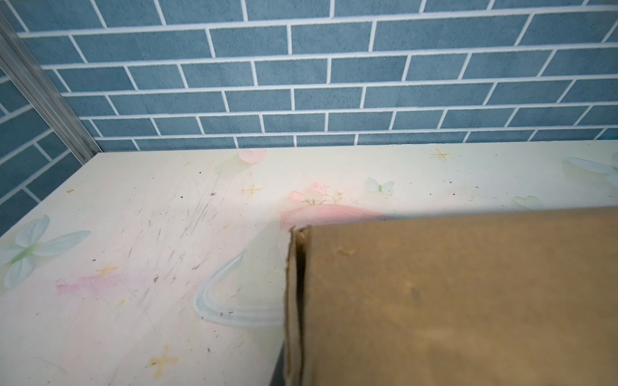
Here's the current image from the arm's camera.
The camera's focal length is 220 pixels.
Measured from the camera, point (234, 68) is 36.6cm away.
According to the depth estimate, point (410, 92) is 38.1cm from the camera.
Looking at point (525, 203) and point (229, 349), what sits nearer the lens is point (229, 349).
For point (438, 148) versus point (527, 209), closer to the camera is point (527, 209).
